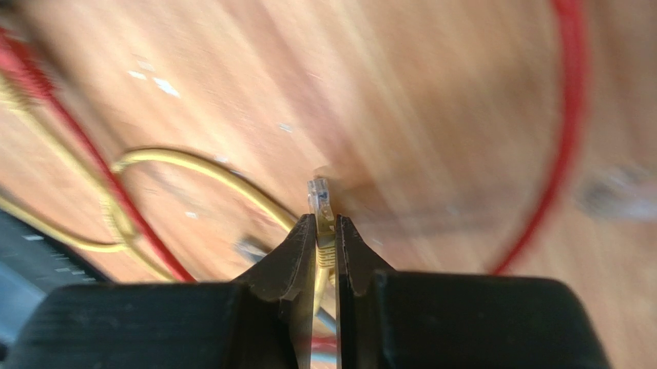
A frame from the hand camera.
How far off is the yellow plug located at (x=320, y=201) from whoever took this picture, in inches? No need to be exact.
Depth: 6 inches.
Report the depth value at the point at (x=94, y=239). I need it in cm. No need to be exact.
Approximately 25 centimetres.
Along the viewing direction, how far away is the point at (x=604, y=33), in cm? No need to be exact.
Roughly 8 centimetres.
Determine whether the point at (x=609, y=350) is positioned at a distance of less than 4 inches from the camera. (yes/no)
no
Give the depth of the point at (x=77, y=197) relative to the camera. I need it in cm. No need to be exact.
I'd estimate 22 centimetres.
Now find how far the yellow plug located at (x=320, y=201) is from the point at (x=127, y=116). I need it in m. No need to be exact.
About 0.10 metres, straight-line.
